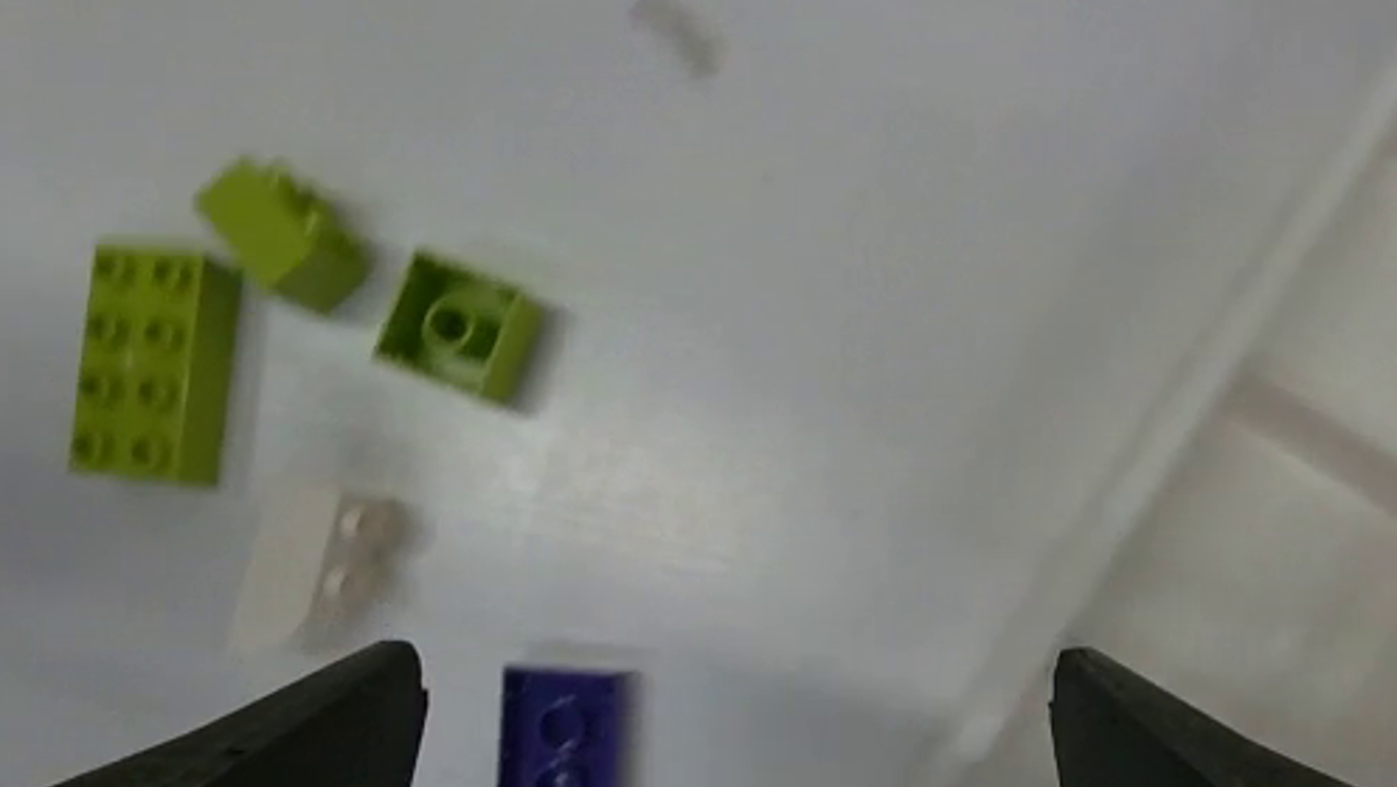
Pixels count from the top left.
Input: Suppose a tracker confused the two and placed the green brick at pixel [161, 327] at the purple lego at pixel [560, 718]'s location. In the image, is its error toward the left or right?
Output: right
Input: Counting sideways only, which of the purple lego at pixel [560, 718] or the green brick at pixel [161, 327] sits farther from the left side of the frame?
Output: the purple lego
